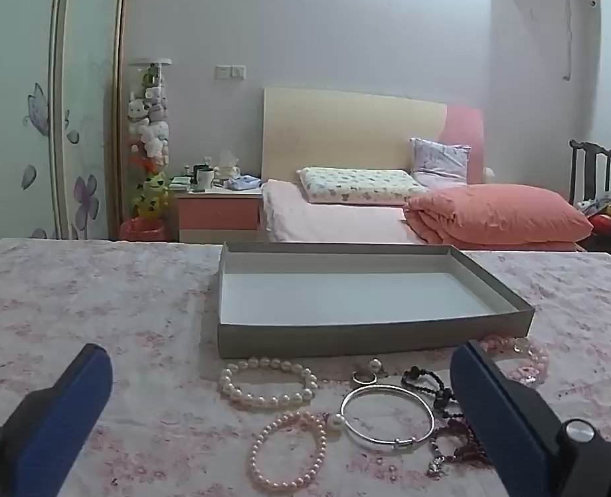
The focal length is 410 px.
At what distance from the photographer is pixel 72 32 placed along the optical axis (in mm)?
1362

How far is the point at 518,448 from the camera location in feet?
0.236

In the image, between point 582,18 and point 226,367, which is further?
point 582,18

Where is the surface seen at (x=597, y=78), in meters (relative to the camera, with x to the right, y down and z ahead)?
(2.419, -1.349, 2.494)

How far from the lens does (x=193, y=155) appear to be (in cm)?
234.0

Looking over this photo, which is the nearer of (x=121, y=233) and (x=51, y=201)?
(x=51, y=201)

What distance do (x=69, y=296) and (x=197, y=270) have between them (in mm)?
166

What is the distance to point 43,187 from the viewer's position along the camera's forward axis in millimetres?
1335

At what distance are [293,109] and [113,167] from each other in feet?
3.658

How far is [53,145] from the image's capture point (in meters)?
1.383

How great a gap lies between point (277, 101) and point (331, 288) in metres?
2.007

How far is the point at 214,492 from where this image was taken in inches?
8.16

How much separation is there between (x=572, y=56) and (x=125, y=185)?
3.464 meters

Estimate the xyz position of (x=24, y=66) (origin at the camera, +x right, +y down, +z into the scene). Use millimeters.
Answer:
(-970, -628, 1068)

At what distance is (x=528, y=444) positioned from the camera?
0.226 feet

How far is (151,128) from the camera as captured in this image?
205.2 centimetres

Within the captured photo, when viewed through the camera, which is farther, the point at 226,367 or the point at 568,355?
the point at 568,355

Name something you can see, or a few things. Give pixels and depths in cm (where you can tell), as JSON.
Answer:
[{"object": "bed", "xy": [352, 213], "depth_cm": 192.3}, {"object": "small ring", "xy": [368, 371]}, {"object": "thin silver bangle", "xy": [388, 419]}, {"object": "pink pearl bracelet", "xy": [289, 452]}, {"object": "shallow grey box", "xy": [372, 333], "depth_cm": 35.1}, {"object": "white pearl bracelet", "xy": [269, 384]}]
